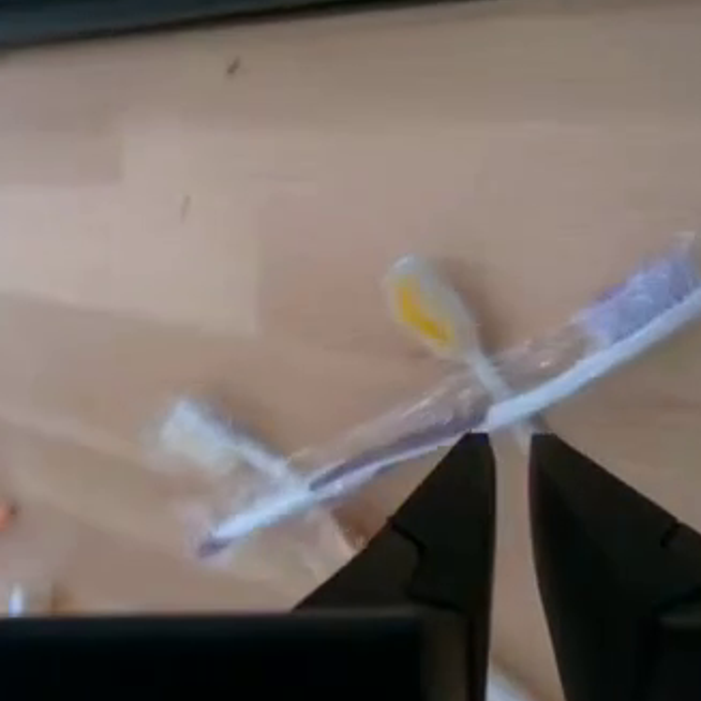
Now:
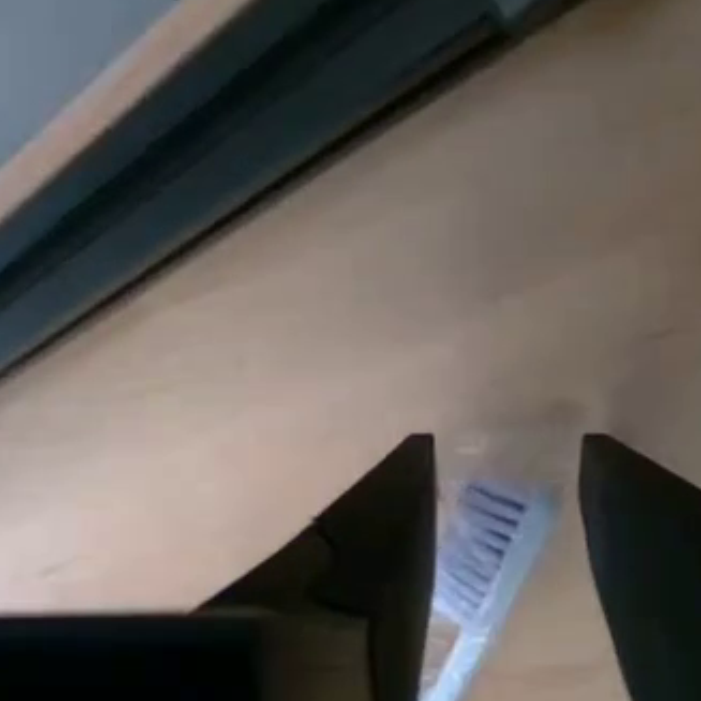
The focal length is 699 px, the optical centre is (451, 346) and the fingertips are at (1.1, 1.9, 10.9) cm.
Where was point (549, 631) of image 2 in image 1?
[686, 376]
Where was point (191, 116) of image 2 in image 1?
out of view
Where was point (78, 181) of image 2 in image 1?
out of view
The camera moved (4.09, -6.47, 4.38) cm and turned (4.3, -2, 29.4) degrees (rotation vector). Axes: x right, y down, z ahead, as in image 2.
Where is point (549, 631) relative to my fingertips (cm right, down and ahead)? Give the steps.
Same point in image 1: (686, 376)
Lens distortion: small
Without the rotation = (686, 376) rotated by (-4.3, 2, -29.4) degrees = (710, 300)
Shift in y = 300 - 631 = -331 px
Pixels from centre = 300 - 346 = -46 px
Depth = (focal length * move down - pixels from centre * move ahead) / shift = (699 * (-6.47) - (-46) * 4.38) / (-331) = (-4522.53 - (-201.48)) / (-331) = -4321.05 / (-331) = 13.1 cm
Right of the camera = (x - centre x) * depth / focal length = (549 - 451) * 13.1 / 699 = 1.8 cm
Down from the camera = (y - centre y) * depth / focal length = (631 - 346) * 13.1 / 699 = 5.3 cm
From the fingertips = (right, down, depth) - fingertips = (1.8, 5.3, 13.1) - (1.1, 1.9, 10.9) = (0.7, 3.4, 2.2) cm
Between the fingers? no
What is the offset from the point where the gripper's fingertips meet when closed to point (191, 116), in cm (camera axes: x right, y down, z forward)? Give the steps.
Same point in image 1: out of view, so can't triangulate
Estimated depth ~ 11.2 cm
Right of the camera = (x - centre x) * depth / focal length = (191 - 451) * 11.2 / 699 = -4.2 cm
Down from the camera = (y - centre y) * depth / focal length = (116 - 346) * 11.2 / 699 = -3.7 cm
From the fingertips = (right, down, depth) - fingertips = (-4.2, -3.7, 11.2) - (1.1, 1.9, 10.9) = (-5.3, -5.6, 0.3) cm
Between the fingers? no
